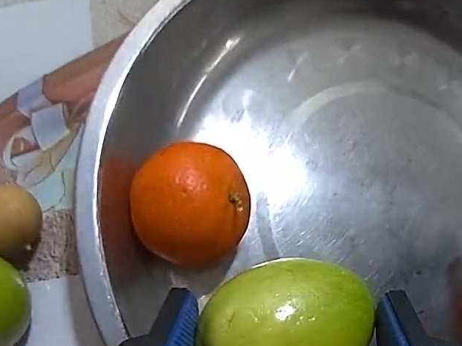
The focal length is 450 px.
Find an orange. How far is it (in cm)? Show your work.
Position in the image: (190, 194)
Endpoints: (190, 141), (190, 267)
Span in pixels = 267 - 141 = 126 px
Real span ≈ 3.9 cm
Depth = focal length * real span / span in pixels = 450 * 3.9 / 126 = 13.9 cm
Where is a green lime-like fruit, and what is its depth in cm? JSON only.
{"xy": [284, 330], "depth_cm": 9.9}
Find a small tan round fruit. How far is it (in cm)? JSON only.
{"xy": [6, 224], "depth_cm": 12.8}
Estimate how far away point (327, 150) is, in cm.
18.3
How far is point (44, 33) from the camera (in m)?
0.169
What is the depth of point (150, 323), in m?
0.129
